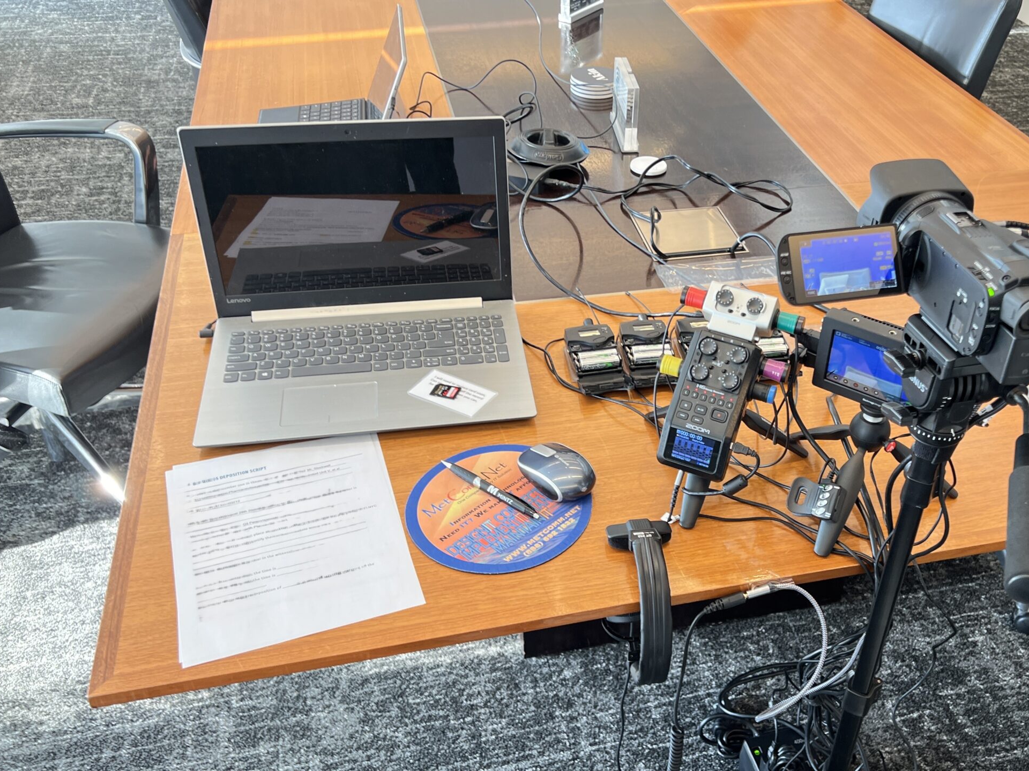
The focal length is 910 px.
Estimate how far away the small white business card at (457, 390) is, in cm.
121.4
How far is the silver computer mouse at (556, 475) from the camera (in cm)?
109.7
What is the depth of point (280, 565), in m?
1.023
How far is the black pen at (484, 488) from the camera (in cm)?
108.4
